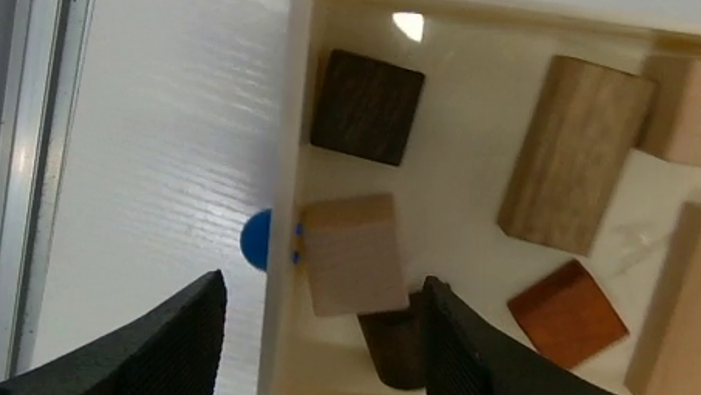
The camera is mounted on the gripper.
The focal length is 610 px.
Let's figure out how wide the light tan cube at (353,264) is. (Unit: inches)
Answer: 1.1 inches
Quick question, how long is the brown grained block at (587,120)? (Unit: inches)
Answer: 2.2 inches
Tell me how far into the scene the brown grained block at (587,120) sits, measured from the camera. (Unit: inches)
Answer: 7.2 inches
